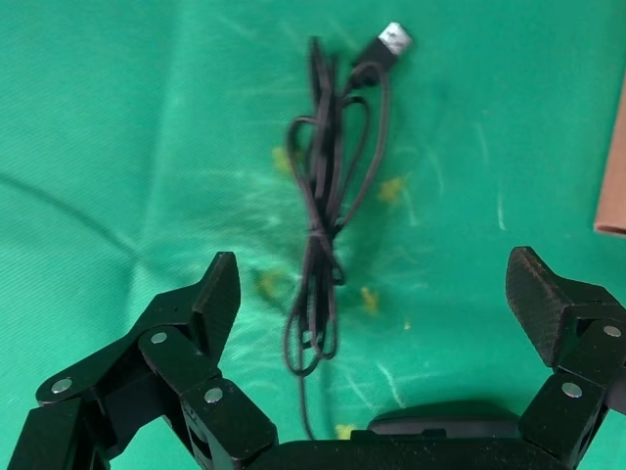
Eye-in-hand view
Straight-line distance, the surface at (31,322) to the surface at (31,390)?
33 mm

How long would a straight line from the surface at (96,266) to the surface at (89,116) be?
68 mm

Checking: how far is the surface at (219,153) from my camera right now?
209 mm

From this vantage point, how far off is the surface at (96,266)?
205 mm

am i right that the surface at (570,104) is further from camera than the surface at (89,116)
Yes

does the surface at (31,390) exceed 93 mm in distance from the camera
Yes

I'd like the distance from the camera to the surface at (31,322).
203 mm

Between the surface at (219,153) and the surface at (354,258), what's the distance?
88 mm

